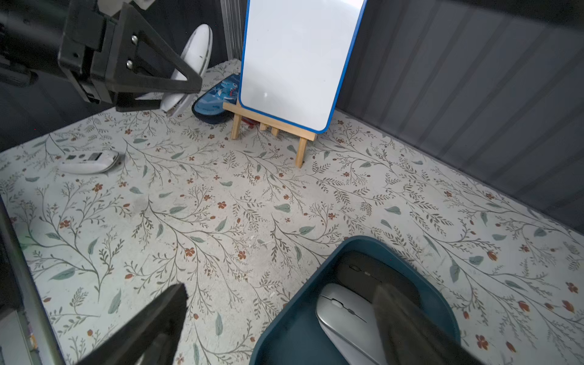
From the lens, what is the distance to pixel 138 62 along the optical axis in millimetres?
212

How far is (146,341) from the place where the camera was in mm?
68

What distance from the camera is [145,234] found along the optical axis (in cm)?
36.4

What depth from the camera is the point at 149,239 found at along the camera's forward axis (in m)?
0.358

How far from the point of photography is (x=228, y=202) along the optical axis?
412 mm

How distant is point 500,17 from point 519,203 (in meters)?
0.371

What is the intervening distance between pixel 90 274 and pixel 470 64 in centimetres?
76.8

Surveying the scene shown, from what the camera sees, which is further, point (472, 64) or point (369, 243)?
point (472, 64)

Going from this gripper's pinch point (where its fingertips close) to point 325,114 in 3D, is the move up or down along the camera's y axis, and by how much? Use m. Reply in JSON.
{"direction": "up", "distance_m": 0.168}

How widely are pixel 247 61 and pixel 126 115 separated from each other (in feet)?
1.276

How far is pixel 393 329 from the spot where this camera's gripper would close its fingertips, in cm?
4.6

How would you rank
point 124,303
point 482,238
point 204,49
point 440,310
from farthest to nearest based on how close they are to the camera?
point 482,238 > point 124,303 > point 440,310 > point 204,49

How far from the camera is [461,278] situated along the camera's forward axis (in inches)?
13.55

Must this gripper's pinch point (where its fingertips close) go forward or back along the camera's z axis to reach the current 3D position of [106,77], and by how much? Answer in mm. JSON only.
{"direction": "forward", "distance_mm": 65}

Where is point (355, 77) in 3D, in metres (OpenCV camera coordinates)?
(0.203, -0.269, 0.577)

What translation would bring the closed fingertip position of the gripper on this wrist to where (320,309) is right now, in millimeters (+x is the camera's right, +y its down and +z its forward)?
(48, 109, 172)

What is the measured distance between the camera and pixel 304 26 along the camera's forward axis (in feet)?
1.175

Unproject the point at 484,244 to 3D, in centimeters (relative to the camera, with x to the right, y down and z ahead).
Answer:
(37.7, 11.4, 38.2)

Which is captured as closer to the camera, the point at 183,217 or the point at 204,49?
the point at 204,49

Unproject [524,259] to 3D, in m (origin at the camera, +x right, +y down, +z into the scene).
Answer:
(0.436, 0.135, 0.368)

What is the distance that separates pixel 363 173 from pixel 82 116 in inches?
29.25

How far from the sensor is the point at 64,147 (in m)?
0.477

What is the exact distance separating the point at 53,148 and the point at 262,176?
1.606ft

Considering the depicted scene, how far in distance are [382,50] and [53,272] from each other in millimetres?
760

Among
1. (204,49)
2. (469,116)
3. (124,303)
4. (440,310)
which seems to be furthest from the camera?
(469,116)

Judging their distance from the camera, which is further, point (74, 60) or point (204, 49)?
point (204, 49)

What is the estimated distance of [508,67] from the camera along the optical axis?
1.238ft
